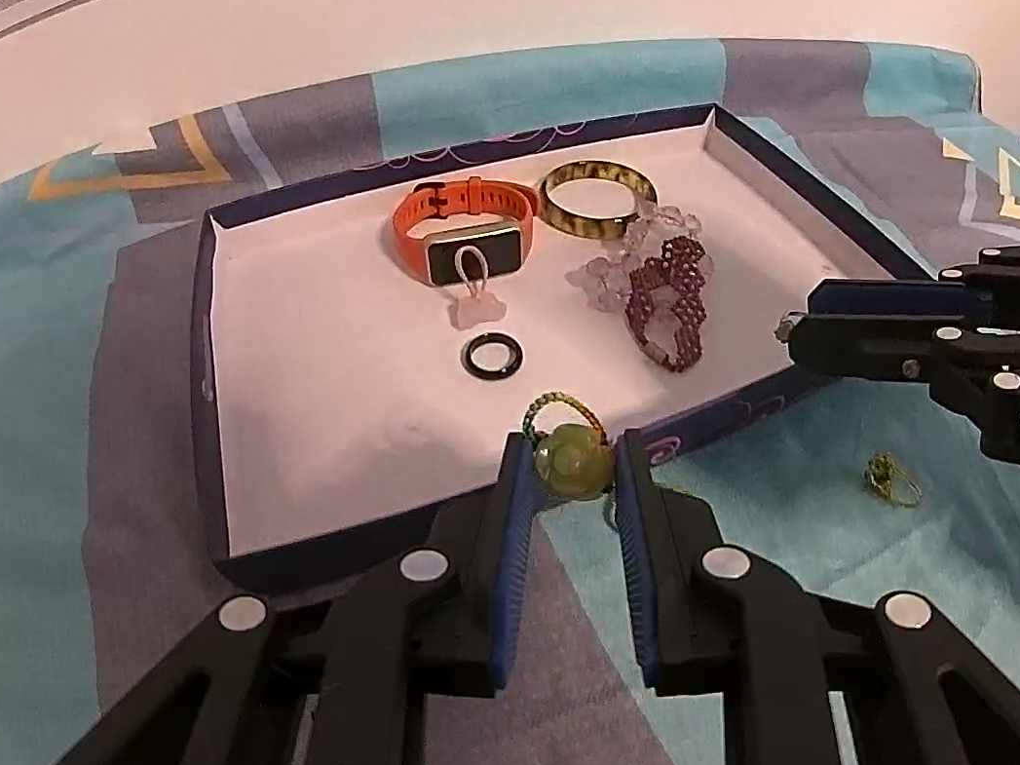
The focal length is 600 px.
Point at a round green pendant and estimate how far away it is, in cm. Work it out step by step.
Location: (572, 454)
Opposite edges: (574, 423), (574, 499)
Size in the image = 499 - 423 = 76 px
True size ~ 1.6 cm
Distance from the camera = focal length * true size / size in the image = 600 * 1.6 / 76 = 12.6 cm
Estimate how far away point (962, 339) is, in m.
0.13
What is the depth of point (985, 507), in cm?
18.5
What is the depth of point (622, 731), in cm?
13.5
